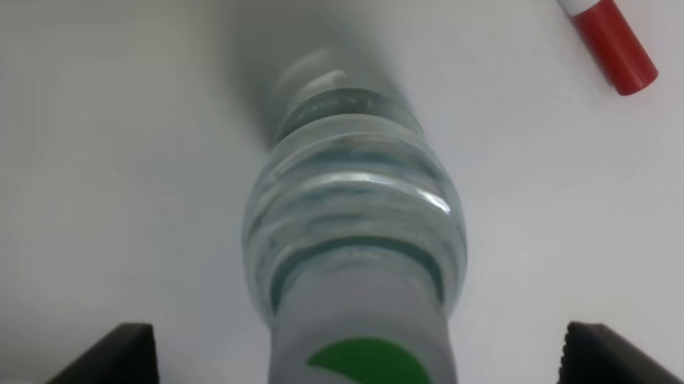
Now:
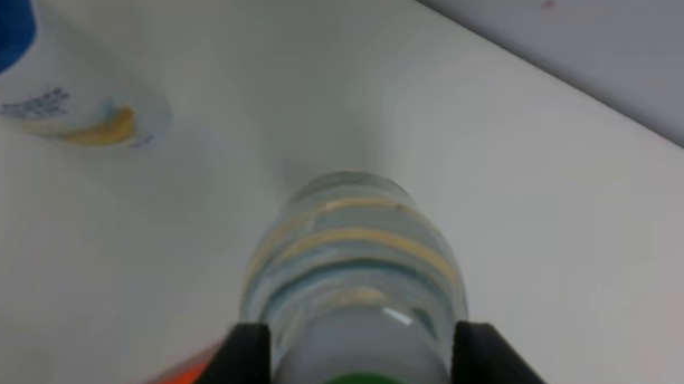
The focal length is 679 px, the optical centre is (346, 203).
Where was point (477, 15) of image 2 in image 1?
out of view
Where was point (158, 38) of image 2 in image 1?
out of view
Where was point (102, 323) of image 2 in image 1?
out of view
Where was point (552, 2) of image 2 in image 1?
out of view
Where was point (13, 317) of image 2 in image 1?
out of view
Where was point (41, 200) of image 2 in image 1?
out of view
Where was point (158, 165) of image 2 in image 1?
out of view
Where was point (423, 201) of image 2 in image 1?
out of view
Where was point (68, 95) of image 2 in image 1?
out of view
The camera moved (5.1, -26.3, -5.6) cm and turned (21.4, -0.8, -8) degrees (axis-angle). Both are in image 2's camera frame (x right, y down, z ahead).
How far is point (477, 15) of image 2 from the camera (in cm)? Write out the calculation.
In image 1: out of view, so can't triangulate
Estimated depth: about 35.4 cm
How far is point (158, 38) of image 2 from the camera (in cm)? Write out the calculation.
In image 1: out of view, so can't triangulate
Estimated depth: about 35.8 cm
